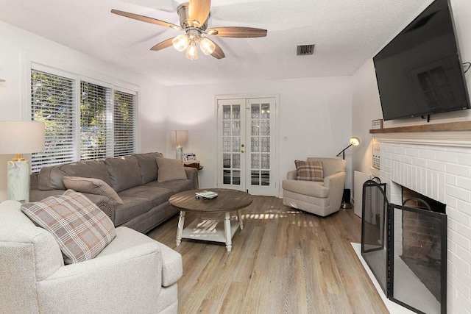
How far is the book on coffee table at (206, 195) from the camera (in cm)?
308.0
